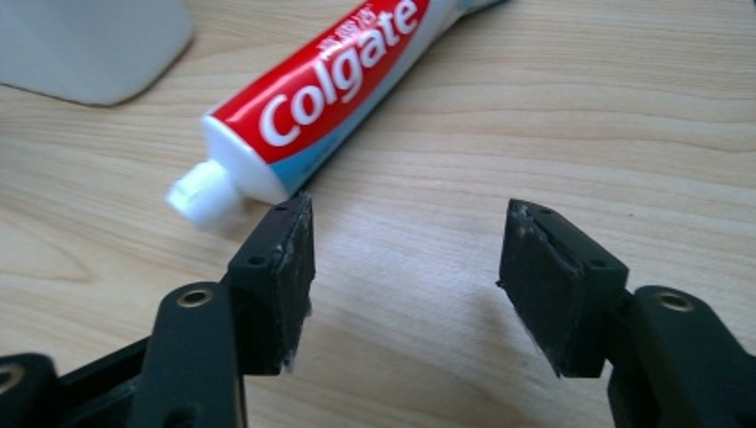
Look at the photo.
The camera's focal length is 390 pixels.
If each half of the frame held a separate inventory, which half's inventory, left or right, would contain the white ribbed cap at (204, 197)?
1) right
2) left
2
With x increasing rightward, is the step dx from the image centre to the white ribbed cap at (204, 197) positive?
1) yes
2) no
2
